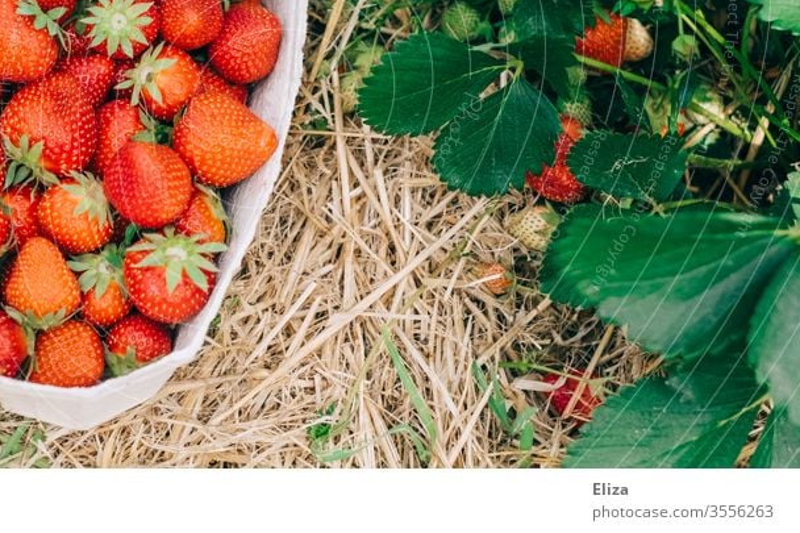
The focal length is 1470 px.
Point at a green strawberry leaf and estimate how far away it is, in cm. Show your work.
Location: (673, 421)
Edge pixels: (567, 453), (758, 394)
Size in the image = √((758 - 567)² + (453 - 394)²) = 200 px
True size ≈ 7.5 cm
Depth = focal length · true size / size in the image = 1470 · 7.5 / 200 = 55.1 cm
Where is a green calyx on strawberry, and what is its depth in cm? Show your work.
Location: (120, 23)
Edge pixels: (84, 29), (154, 17)
Size in the image = √((154 - 84)² + (29 - 17)²) = 71 px
True size ≈ 2.7 cm
Depth = focal length · true size / size in the image = 1470 · 2.7 / 71 = 55.9 cm
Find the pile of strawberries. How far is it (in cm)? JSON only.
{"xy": [73, 137], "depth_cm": 54.1}
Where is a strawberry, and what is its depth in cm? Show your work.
Location: (49, 129)
Edge pixels: (21, 182), (71, 76)
Size in the image = √((71 - 21)² + (182 - 76)²) = 117 px
True size ≈ 4.3 cm
Depth = focal length · true size / size in the image = 1470 · 4.3 / 117 = 54.0 cm
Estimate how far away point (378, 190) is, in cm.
62.1
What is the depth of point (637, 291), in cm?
52.7
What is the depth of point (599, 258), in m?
0.537
